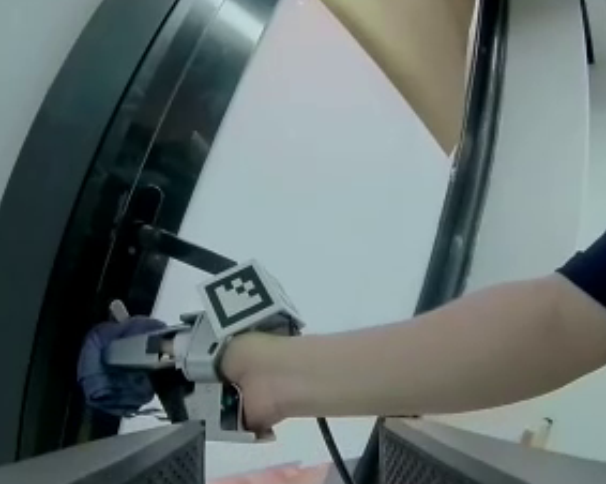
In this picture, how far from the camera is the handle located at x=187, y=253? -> Approximately 32.9 centimetres.
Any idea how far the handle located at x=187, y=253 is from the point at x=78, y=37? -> Approximately 24.4 centimetres.
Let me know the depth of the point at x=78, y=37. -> Approximately 24.6 centimetres.
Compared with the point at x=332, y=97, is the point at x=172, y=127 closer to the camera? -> Yes.
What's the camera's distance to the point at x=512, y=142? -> Approximately 96.7 centimetres.
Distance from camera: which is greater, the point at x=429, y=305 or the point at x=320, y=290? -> The point at x=429, y=305.
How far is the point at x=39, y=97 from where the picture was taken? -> Approximately 23.5 centimetres.
